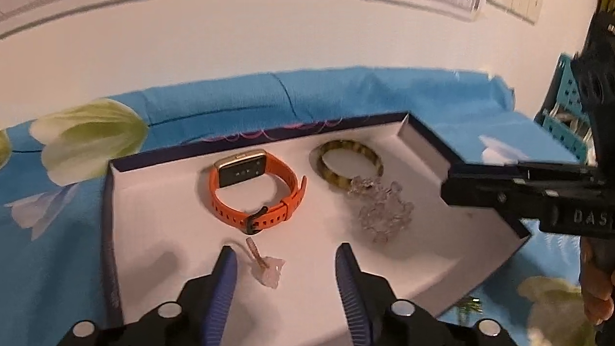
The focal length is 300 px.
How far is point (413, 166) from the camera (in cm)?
27.9
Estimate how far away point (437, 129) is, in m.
0.33
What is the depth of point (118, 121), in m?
0.25
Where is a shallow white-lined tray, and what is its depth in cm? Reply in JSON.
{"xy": [286, 338], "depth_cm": 15.2}
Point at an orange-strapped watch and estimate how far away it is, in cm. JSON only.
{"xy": [243, 167], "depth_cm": 22.7}
